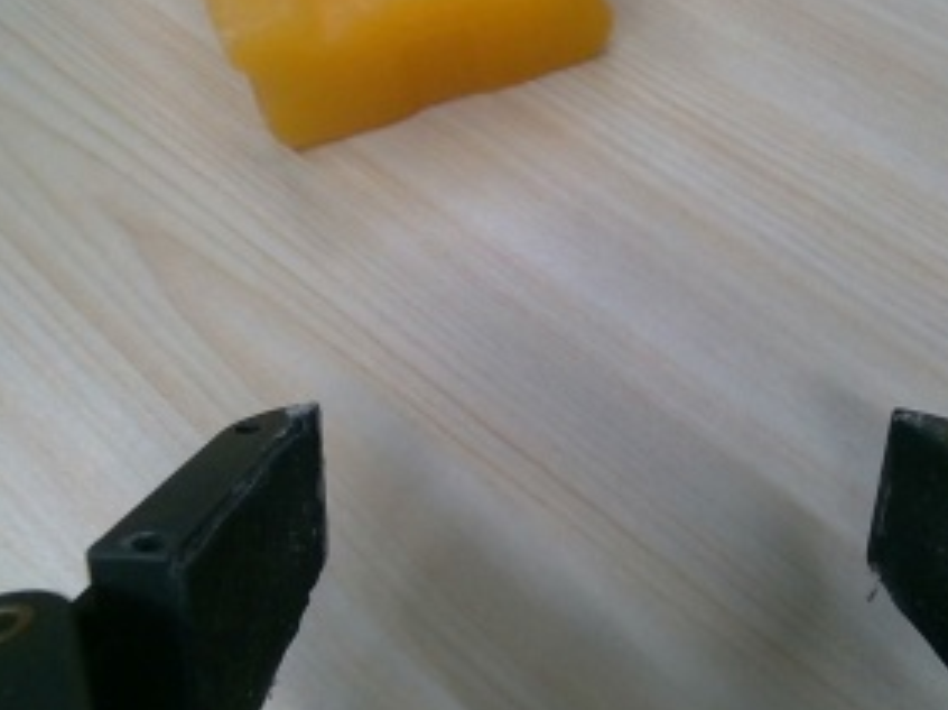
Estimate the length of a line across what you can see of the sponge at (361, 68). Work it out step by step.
Actual size ≈ 6.4 cm
Edge pixels: (237, 68), (559, 68)
Size in pixels = 559 - 237 = 322 px
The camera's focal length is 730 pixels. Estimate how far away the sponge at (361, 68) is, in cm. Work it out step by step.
Depth = focal length · actual size / size in pixels = 730 · 6.4 / 322 = 14.5 cm
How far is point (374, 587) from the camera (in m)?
0.124
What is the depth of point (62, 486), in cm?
12.8
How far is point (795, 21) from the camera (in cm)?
15.0
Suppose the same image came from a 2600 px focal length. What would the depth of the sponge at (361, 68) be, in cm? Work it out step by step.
Depth = focal length · actual size / size in pixels = 2600 · 6.4 / 322 = 51.7 cm
